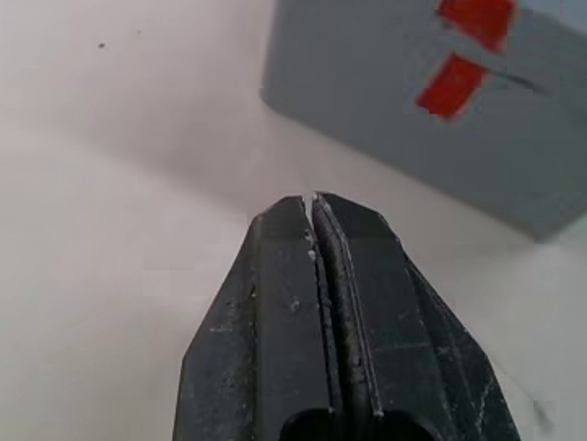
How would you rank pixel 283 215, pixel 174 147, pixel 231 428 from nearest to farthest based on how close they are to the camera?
pixel 231 428, pixel 283 215, pixel 174 147

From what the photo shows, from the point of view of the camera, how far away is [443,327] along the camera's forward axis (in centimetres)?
7.1

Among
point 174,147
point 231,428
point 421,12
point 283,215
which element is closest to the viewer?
point 231,428

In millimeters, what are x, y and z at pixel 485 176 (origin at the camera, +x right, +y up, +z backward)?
(40, 10, -137)

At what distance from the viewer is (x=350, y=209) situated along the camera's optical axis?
0.287 ft

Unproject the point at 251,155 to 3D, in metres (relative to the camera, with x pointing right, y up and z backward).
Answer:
(-0.010, 0.015, -0.145)

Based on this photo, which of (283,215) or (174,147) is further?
(174,147)

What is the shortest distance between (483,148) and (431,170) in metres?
0.015

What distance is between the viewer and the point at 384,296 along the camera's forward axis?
0.070 m

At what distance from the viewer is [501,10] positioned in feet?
0.334

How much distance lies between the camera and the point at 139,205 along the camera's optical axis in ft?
0.445

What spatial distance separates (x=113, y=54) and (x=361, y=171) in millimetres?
65

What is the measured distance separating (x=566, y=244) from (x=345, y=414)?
0.108 metres

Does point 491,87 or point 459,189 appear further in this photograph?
point 459,189

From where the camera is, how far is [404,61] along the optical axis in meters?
0.118

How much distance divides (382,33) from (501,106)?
26mm

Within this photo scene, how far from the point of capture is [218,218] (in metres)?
0.138

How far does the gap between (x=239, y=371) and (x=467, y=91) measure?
7.6 cm

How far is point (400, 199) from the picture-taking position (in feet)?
0.483

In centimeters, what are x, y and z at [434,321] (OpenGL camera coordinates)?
(1.5, -1.1, -7.1)

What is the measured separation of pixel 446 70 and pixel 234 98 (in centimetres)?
5.3

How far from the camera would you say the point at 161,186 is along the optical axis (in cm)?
13.8

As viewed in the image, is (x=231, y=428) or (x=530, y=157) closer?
(x=231, y=428)
